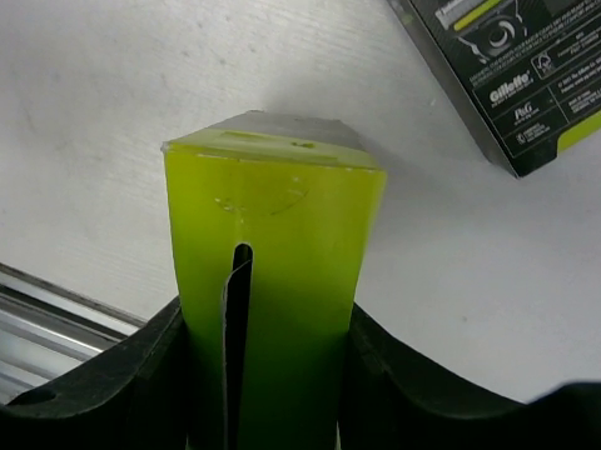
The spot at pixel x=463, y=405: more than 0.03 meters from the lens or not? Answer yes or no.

yes

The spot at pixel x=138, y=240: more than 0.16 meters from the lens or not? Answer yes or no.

yes

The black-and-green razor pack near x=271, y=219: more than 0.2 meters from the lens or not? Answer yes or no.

no

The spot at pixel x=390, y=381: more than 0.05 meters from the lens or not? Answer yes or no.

yes

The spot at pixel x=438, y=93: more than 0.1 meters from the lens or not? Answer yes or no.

yes

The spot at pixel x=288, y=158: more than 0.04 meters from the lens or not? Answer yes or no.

yes

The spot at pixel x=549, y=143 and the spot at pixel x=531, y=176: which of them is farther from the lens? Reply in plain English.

The spot at pixel x=531, y=176 is the farther one.

